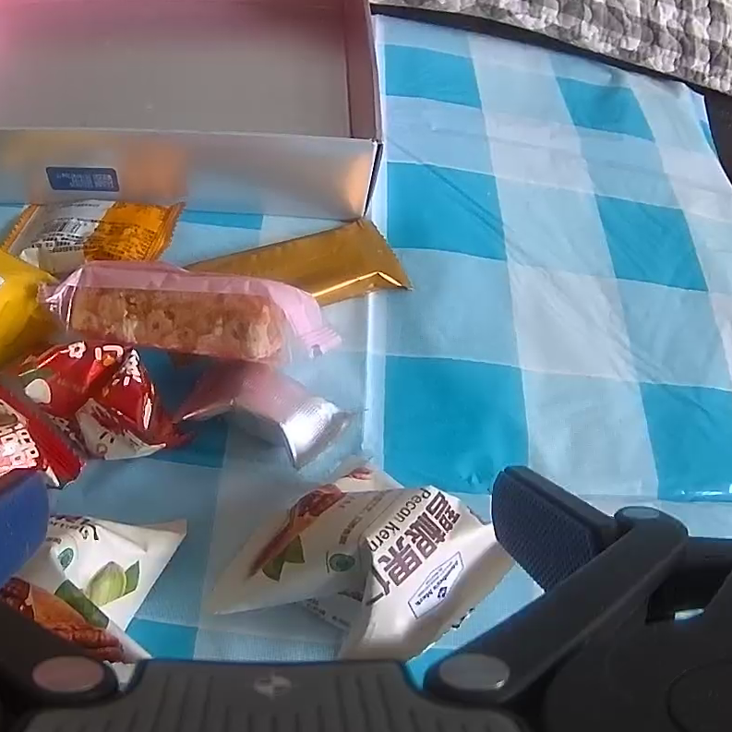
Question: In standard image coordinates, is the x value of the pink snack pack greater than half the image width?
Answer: No.

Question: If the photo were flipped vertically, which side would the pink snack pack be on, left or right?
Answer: Left.

